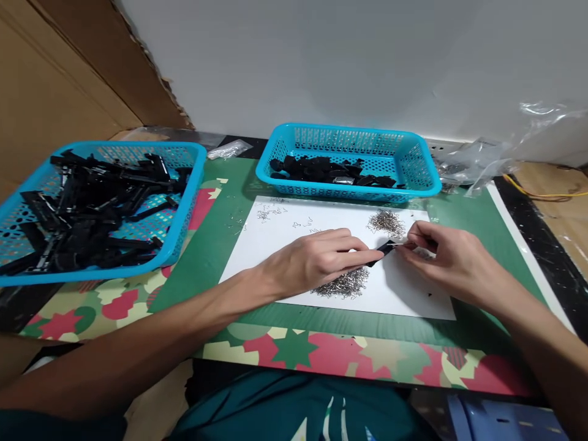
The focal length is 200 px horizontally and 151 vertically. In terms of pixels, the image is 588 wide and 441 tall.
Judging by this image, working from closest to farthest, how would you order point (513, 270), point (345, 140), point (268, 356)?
point (268, 356) → point (513, 270) → point (345, 140)

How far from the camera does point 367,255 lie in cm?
20.9

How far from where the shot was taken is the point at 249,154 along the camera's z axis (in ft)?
1.396

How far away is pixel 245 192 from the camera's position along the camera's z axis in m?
0.353

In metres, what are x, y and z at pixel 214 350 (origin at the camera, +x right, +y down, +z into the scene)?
(-0.084, 0.184, 0.220)

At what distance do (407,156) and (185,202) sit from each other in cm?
40.3

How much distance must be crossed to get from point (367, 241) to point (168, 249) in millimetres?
255

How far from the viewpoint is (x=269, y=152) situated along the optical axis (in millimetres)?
330

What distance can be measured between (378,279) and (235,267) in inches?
7.63

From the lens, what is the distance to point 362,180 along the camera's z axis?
0.287 meters

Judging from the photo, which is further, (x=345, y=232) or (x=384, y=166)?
(x=384, y=166)

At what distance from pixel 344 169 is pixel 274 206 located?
137 mm

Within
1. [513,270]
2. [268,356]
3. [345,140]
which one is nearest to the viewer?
[268,356]

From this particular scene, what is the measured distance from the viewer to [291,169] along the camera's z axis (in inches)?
12.31

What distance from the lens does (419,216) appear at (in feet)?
1.023

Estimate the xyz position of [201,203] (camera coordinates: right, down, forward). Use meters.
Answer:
(-0.151, -0.037, 0.342)

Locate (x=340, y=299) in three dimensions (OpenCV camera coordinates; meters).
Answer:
(0.058, 0.130, 0.242)

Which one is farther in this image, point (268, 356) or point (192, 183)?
point (192, 183)

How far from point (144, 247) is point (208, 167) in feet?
0.737

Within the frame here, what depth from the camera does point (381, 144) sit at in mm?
381

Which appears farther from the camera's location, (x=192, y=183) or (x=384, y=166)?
(x=384, y=166)

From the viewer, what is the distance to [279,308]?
0.241m

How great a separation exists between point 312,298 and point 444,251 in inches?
6.61
